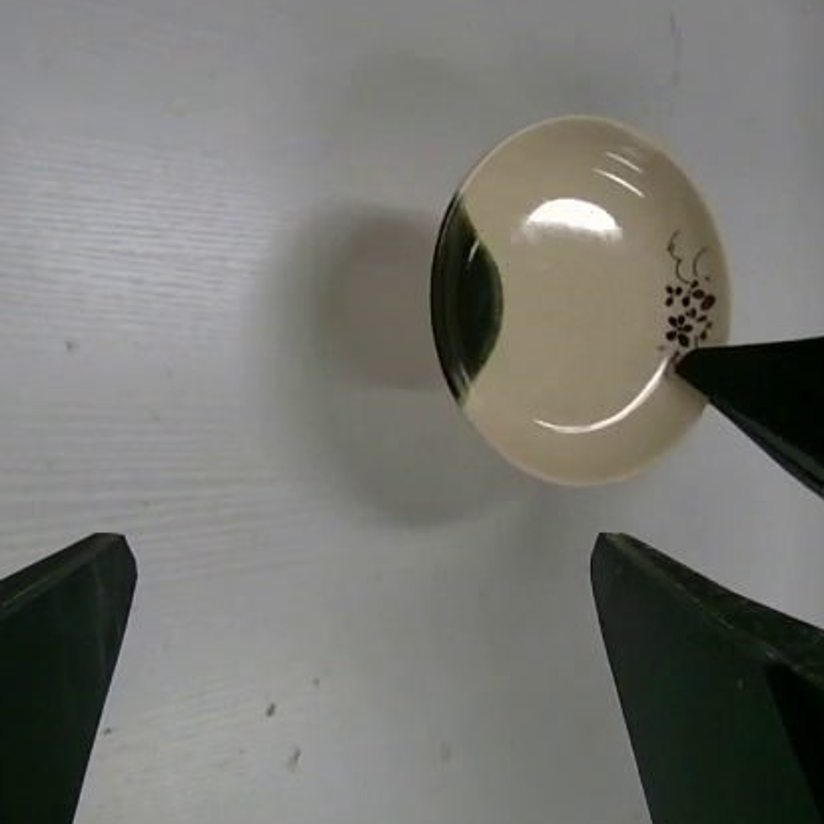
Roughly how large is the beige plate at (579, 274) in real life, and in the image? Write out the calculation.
Real size ≈ 14.8 cm
Opposite edges: (580, 118), (580, 483)
Size in the image = 483 − 118 = 365 px
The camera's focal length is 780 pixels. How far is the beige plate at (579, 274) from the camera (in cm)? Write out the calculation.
Distance = focal length × real size ÷ size in the image = 780 × 14.8 ÷ 365 = 31.6 cm
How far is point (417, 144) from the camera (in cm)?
37.9
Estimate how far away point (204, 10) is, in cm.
31.4
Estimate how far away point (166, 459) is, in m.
0.311
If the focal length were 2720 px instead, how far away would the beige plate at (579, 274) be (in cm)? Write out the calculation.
Distance = focal length × real size ÷ size in the image = 2720 × 14.8 ÷ 365 = 110.3 cm
